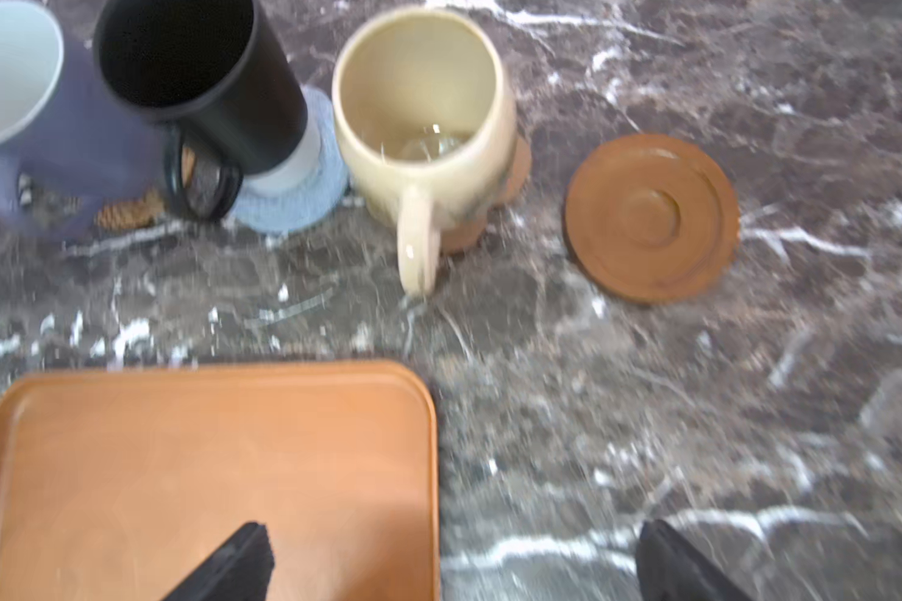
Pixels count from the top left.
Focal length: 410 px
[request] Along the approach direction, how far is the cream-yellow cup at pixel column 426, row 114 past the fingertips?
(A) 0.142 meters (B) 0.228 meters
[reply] (B) 0.228 meters
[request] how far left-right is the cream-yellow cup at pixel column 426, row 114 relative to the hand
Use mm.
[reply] Left 12 millimeters.
